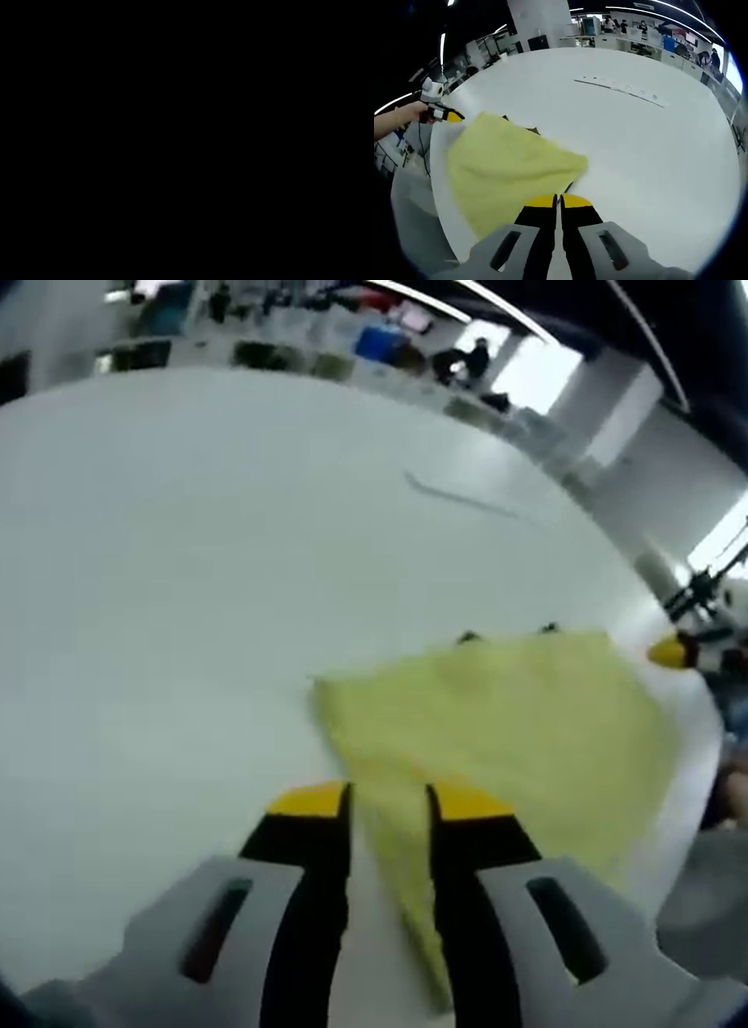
What's the depth to point (631, 155)?
approximately 17.5 cm
What depth would a depth sensor at the camera report for the garment at (502, 175)?
approximately 19.5 cm
Now determine: point (548, 192) or point (484, 58), which is farther from the camera?
point (484, 58)
